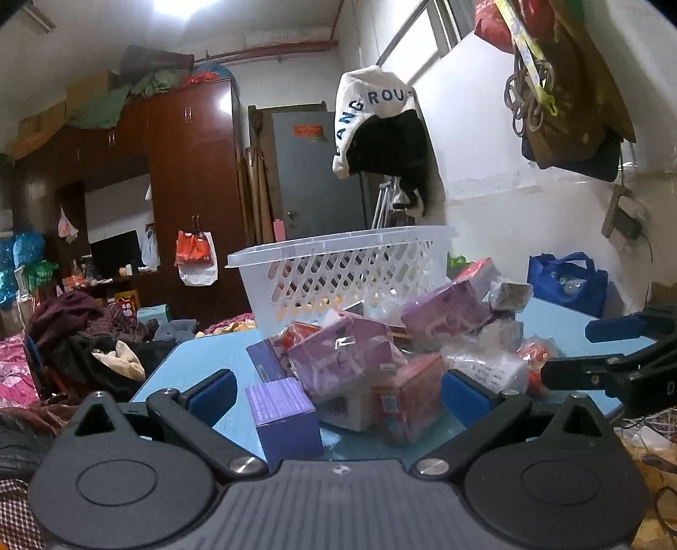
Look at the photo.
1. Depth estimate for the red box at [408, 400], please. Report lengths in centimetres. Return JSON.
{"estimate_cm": 18.9}
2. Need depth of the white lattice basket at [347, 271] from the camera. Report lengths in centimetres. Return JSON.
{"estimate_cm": 35.6}
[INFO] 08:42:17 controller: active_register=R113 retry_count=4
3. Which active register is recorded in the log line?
R113
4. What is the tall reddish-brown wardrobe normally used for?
Storing clothes and belongings.
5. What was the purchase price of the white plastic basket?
The photo cannot show this.
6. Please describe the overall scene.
A robotic gripper faces a light blue table holding a pile of small packages and a white perforated basket. Behind it is a cluttered room with a tall dark reddish-brown wardrobe, heaped clothing and a grey door. Bags and garments hang along the white wall on the right.
